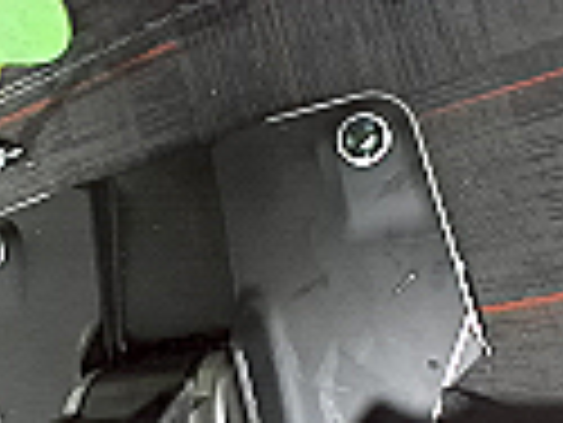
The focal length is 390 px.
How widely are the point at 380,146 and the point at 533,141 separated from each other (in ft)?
1.18

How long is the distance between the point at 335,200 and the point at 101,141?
0.60 m

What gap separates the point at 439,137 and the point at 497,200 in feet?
0.44

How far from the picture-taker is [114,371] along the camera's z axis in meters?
0.41

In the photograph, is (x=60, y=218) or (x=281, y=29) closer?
(x=60, y=218)

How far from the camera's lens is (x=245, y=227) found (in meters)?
0.45

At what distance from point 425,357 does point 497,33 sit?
525 millimetres

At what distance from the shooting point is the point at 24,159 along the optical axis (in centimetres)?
85.3

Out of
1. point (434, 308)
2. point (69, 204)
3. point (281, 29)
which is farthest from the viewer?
point (281, 29)

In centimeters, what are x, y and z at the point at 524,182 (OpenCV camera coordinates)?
(37.3, -4.5, 63.0)

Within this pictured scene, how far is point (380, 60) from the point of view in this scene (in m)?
0.68

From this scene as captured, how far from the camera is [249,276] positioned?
43.8 centimetres

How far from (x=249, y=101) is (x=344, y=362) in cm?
50.2

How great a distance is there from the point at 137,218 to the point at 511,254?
570 mm

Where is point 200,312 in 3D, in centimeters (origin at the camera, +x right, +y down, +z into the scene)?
(-9.9, 12.4, 47.5)

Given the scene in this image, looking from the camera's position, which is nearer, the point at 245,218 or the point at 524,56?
the point at 245,218

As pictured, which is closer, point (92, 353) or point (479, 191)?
point (92, 353)

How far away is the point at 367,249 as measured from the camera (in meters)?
0.41

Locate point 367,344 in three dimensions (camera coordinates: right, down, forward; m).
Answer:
(0.085, 0.134, 0.400)

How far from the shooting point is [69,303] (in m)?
0.50

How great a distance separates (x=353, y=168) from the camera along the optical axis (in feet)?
1.37

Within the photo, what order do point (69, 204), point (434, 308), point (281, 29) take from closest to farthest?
point (434, 308)
point (69, 204)
point (281, 29)

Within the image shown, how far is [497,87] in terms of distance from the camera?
25.08 inches
